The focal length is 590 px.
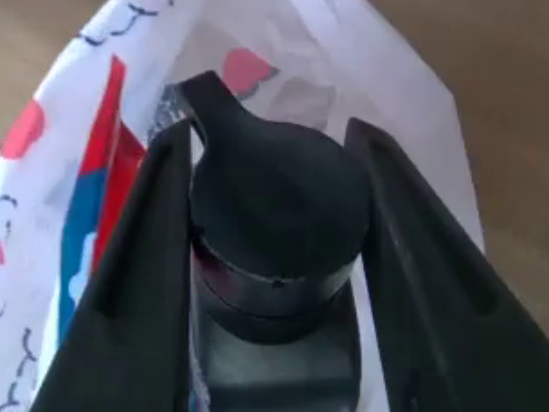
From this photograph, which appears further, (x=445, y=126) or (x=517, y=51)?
(x=517, y=51)

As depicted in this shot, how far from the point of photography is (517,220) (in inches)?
11.62

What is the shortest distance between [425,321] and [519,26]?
1.016 ft

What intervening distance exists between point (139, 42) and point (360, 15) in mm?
93

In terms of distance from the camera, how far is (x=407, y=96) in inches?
9.50

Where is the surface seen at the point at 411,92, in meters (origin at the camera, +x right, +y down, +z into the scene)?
(0.055, -0.046, 0.240)

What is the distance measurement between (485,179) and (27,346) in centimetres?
24.0

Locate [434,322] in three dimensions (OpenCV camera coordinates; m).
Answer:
(0.021, 0.015, 0.080)

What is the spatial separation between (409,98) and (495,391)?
18.3 cm

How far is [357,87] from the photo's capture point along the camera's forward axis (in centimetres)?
26.4

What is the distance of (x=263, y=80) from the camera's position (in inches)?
12.11

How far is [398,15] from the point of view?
1.233 ft

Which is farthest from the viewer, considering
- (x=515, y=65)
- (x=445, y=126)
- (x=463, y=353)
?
(x=515, y=65)

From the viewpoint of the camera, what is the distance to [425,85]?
23.6 cm

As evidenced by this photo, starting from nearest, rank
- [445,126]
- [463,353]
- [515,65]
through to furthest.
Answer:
[463,353]
[445,126]
[515,65]

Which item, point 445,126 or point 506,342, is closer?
point 506,342

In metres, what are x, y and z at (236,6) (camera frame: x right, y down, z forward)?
(-0.017, -0.093, 0.268)

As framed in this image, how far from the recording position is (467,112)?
1.077 ft

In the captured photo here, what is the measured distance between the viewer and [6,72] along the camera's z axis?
49.9 cm

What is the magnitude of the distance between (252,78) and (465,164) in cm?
12.5

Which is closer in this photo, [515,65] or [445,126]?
[445,126]

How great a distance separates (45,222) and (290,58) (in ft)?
0.48

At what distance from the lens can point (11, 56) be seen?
50.5 cm
